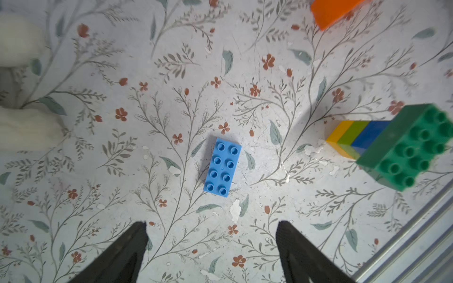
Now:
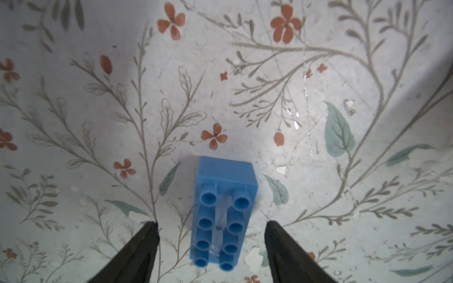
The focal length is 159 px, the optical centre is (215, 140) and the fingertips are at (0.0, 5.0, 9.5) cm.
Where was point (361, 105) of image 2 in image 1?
[282, 123]
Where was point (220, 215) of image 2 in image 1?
[222, 166]
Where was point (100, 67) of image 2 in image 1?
[183, 92]
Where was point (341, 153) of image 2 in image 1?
[277, 143]
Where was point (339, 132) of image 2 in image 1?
[275, 133]
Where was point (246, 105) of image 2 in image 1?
[239, 116]
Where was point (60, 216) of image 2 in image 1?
[127, 165]
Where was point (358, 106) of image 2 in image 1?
[281, 123]
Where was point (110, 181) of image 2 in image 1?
[167, 145]
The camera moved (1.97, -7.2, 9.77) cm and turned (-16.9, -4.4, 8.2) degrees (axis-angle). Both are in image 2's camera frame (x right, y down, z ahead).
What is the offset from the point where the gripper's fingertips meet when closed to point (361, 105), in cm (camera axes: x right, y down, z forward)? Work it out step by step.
In image 1: (282, 123)
Lens distortion: small
Corrected for the turn = (282, 123) rotated by (16.9, 4.4, -8.2) degrees = (297, 59)
Shift in x = 297 − 361 = -64 px
Pixels from centre = 297 − 215 = 82 px
Depth = (focal length × move right − pixels from centre × move ahead) / shift = (159 × 1.97 − 82 × 9.77) / (-64) = (313.23 − 801.14) / (-64) = -487.91 / (-64) = 7.6 cm
Right of the camera = (x − centre x) × depth / focal length = (361 − 215) × 7.6 / 159 = 7.0 cm
Down from the camera = (y − centre y) × depth / focal length = (105 − 140) × 7.6 / 159 = -1.7 cm
From the fingertips = (right, down, depth) − fingertips = (7.0, -1.7, 7.6) − (0.0, 5.0, 9.5) = (7.0, -6.7, -1.9) cm
Would closing now pinch that exact spot? no
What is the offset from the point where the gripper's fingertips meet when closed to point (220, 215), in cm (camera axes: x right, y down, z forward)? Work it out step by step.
In image 1: (222, 166)
Lens distortion: small
Corrected for the turn = (222, 166) rotated by (16.9, 4.4, -8.2) degrees = (235, 117)
Shift in y = 117 − 215 = -98 px
Pixels from centre = 117 − 140 = -23 px
Depth = (focal length × move down − pixels from centre × move ahead) / shift = (159 × (-7.2) − (-23) × 9.77) / (-98) = (-1144.8 − (-224.71)) / (-98) = -920.09 / (-98) = 9.4 cm
Right of the camera ≈ 0.3 cm
Down from the camera ≈ 4.2 cm
From the fingertips = (right, down, depth) − fingertips = (0.3, 4.2, 9.4) − (0.0, 5.0, 9.5) = (0.3, -0.8, -0.1) cm
Would closing now pinch that exact spot? yes
